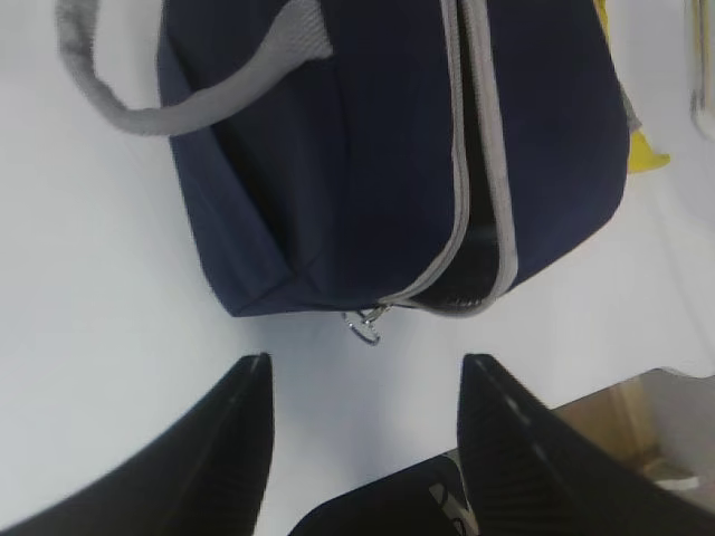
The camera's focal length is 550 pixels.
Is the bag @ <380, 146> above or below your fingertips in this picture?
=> Above
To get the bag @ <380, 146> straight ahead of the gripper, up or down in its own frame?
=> Up
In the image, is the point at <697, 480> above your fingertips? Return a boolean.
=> False
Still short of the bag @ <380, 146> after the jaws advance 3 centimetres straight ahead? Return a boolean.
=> True
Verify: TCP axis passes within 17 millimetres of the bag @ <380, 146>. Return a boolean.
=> False
